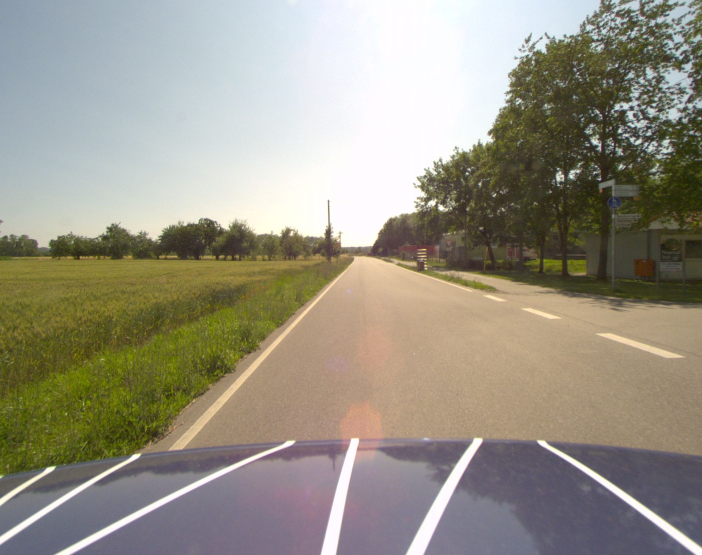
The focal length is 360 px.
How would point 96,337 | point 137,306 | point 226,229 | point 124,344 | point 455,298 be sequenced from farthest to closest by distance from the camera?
point 226,229, point 455,298, point 137,306, point 124,344, point 96,337

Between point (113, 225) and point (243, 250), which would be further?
point (113, 225)

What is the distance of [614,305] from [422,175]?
30795mm

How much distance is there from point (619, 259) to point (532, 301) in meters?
16.3

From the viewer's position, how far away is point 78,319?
6.43m

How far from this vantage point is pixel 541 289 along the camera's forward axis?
15262 millimetres

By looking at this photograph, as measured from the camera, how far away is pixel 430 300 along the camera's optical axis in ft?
40.5

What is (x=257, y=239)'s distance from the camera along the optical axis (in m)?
72.2

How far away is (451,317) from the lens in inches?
361

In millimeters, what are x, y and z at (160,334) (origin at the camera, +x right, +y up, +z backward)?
(-3772, -1116, -7322)

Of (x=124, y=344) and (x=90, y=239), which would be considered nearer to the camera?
(x=124, y=344)

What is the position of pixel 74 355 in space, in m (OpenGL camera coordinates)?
(-3.91, -1.09, -5.26)

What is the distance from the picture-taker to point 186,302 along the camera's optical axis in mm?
8695

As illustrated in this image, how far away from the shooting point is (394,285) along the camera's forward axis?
1791 cm

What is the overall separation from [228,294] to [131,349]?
451 centimetres

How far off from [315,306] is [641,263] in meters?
20.0

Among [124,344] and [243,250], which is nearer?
[124,344]

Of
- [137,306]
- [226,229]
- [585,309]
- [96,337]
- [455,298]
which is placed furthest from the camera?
[226,229]

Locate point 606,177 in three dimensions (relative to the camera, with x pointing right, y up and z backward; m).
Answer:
(13.82, 5.43, -19.24)

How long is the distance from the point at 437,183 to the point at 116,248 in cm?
6657

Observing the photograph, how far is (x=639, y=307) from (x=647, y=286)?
9586 mm

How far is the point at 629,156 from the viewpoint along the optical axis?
19.1 metres

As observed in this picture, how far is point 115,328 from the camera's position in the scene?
19.9 feet
